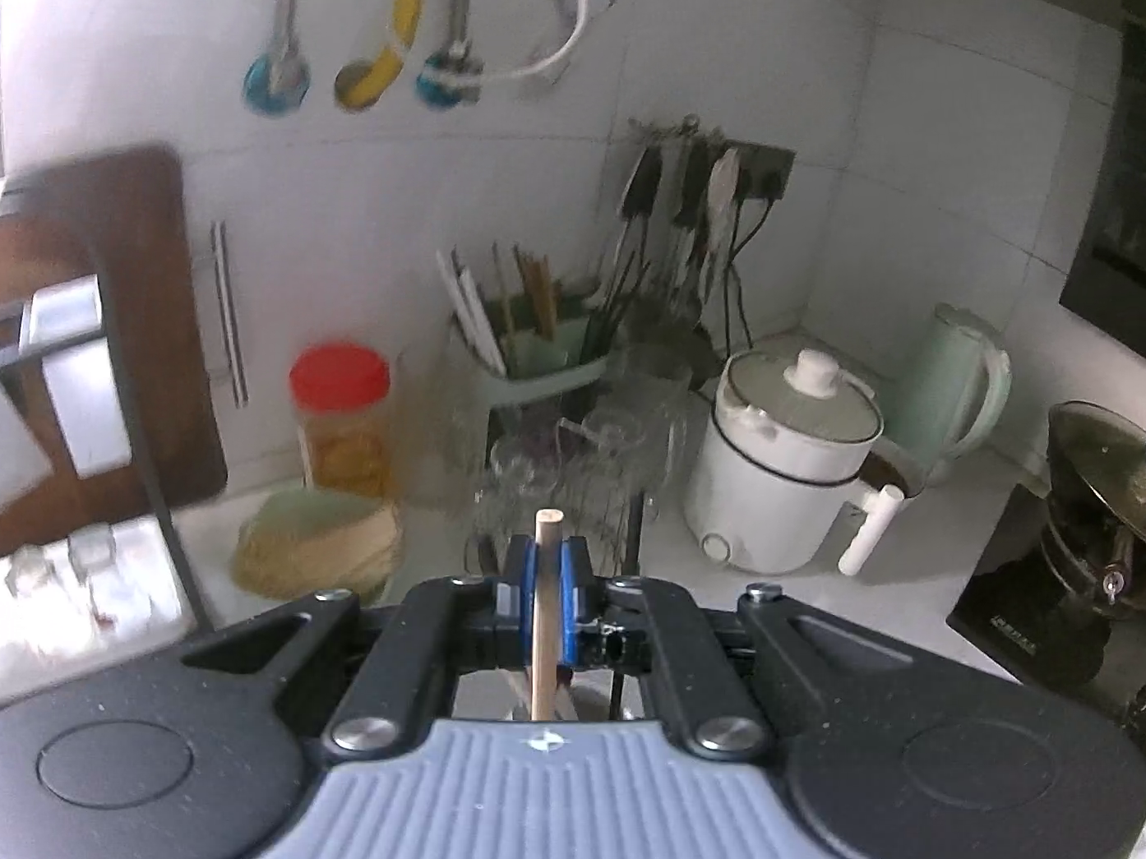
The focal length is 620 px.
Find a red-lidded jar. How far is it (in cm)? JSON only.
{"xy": [337, 383], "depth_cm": 51.5}
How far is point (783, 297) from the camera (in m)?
1.10
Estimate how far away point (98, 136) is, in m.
0.34
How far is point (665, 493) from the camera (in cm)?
71.5
